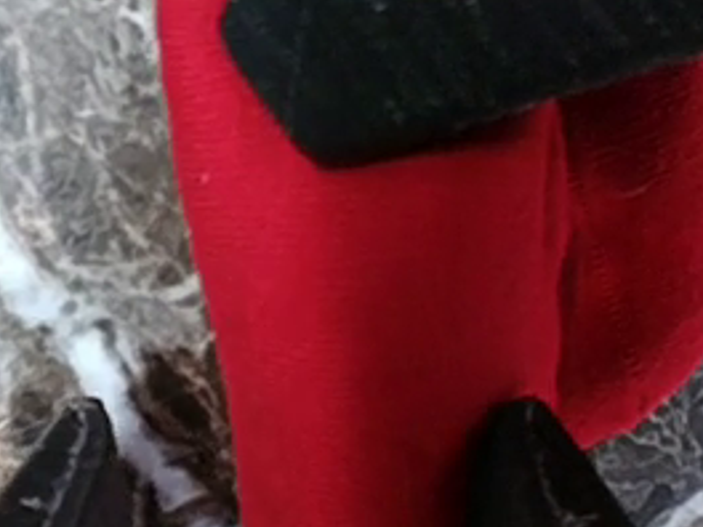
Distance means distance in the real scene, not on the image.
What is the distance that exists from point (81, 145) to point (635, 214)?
0.198 feet

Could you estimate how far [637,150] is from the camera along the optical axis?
9.4cm

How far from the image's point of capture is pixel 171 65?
7.8 cm

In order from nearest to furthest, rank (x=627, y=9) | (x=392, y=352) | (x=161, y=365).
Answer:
(x=627, y=9) → (x=392, y=352) → (x=161, y=365)

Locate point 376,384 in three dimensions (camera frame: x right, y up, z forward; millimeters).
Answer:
(2, -10, 78)

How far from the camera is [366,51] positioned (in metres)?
0.065

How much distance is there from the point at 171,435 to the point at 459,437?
0.118 ft

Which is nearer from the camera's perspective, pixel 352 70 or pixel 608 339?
pixel 352 70

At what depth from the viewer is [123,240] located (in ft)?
0.317

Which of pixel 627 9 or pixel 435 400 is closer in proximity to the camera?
pixel 627 9

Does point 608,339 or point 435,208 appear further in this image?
point 608,339

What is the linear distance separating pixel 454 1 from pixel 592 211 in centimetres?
4.2

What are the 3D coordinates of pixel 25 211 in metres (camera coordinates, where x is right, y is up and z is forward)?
(-0.035, 0.005, 0.094)

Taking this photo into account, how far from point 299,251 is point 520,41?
0.086ft

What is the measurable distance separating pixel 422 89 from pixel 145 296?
0.047 m

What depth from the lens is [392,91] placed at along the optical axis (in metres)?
0.066

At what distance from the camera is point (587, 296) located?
9.9 cm

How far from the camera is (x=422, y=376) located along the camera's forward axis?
0.261 ft

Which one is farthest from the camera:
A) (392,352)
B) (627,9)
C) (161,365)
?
(161,365)

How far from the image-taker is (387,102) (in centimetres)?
6.6

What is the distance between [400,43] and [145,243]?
4.5cm

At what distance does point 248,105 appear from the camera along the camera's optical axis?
0.242 ft

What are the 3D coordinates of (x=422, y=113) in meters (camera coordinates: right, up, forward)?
(0.005, 0.011, 0.065)
